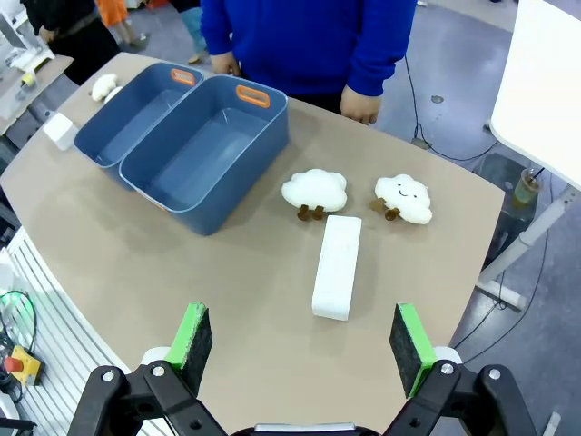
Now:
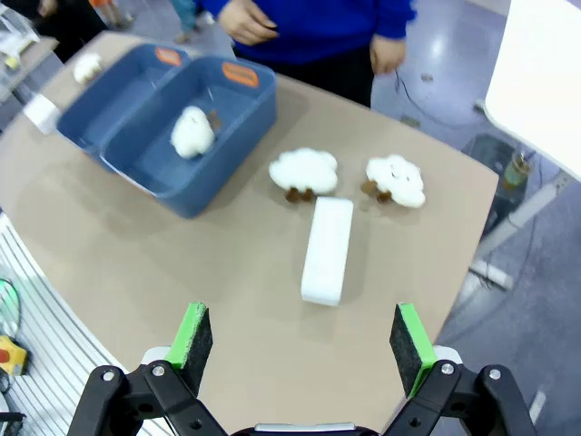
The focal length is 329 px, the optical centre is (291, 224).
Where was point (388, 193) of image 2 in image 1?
[396, 210]
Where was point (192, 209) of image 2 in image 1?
[208, 226]
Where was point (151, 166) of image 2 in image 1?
[167, 184]
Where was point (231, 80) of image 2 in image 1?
[245, 102]
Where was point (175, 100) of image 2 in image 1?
[190, 121]
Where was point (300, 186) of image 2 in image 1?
[310, 204]
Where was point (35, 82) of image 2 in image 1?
[51, 100]
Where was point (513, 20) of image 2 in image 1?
[518, 38]
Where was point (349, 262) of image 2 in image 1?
[359, 278]
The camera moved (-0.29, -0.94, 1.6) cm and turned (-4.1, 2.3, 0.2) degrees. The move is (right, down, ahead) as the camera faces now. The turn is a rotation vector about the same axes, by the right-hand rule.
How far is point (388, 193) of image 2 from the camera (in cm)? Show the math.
Match in image 1: (396, 210)
Lens distortion: small
Without the rotation = (396, 210) rotated by (4.1, -2.3, -0.2) degrees = (382, 186)
Shift in y = 186 − 193 = -7 px, too small to triangulate
Depth ≈ 47.0 cm
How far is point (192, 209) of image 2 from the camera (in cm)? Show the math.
Match in image 1: (208, 226)
Lens distortion: small
Without the rotation = (208, 226) rotated by (4.1, -2.3, -0.2) degrees = (194, 203)
Shift in y = 203 − 209 = -6 px, too small to triangulate
Depth ≈ 48.3 cm
